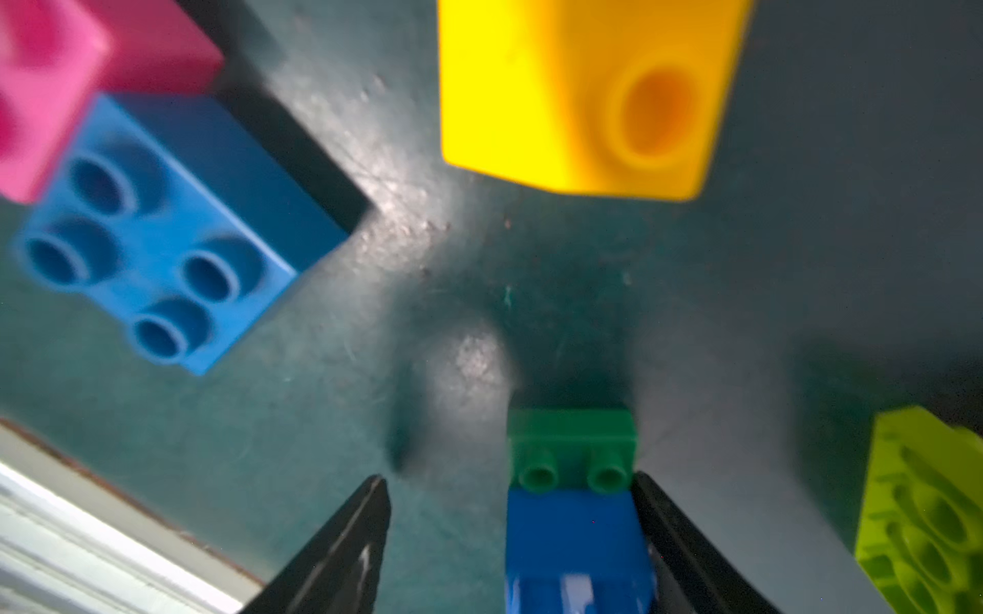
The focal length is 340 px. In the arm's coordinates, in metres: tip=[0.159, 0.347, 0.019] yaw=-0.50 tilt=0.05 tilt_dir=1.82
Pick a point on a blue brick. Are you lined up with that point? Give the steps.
Blue brick: pixel (577, 536)
Going straight down, the gripper lands at: (499, 471)
Gap right in the picture ≈ 0.018 m
Gap up in the picture ≈ 0.010 m, after correcting for the viewing angle (in raw pixels, the point is below the landing spot)
Picture right, in the arm's axes = (cos(yaw), sin(yaw)) = (cos(-0.50), sin(-0.50)) = (0.878, -0.479)
Picture up, in the arm's axes = (-sin(yaw), cos(yaw)) = (0.479, 0.878)
Move = gap right * picture right + gap up * picture up = 0.018 * (0.878, -0.479) + 0.010 * (0.479, 0.878) = (0.021, 0.000) m
New position = tip + move = (0.159, 0.347) + (0.021, 0.000) = (0.180, 0.347) m
Distance to move = sqrt(0.021^2 + 0.000^2) = 0.021 m
Lined up (within 0.02 m)? 0.021 >= 0.02, so no
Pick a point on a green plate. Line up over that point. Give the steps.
Green plate: pixel (571, 435)
Going straight down, the gripper lands at: (499, 471)
Gap right in the picture ≈ 0.017 m
Gap up in the picture ≈ 0.024 m
Picture right, in the arm's axes = (cos(yaw), sin(yaw)) = (cos(-0.50), sin(-0.50)) = (0.878, -0.479)
Picture up, in the arm's axes = (-sin(yaw), cos(yaw)) = (0.479, 0.878)
Move = gap right * picture right + gap up * picture up = 0.017 * (0.878, -0.479) + 0.024 * (0.479, 0.878) = (0.026, 0.013) m
New position = tip + move = (0.159, 0.347) + (0.026, 0.013) = (0.185, 0.360) m
Distance to move = sqrt(0.026^2 + 0.013^2) = 0.029 m
Lined up before the move (within 0.02 m)? 0.029 >= 0.02, so no
